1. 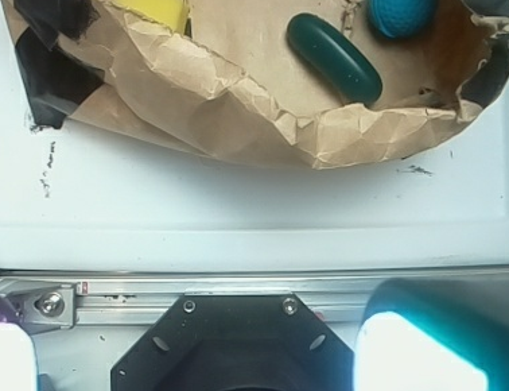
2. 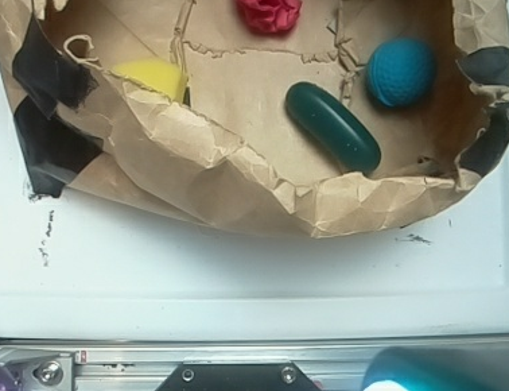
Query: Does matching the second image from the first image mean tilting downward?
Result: No
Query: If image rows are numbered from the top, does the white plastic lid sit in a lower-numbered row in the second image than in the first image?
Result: No
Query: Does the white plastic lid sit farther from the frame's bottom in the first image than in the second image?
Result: Yes
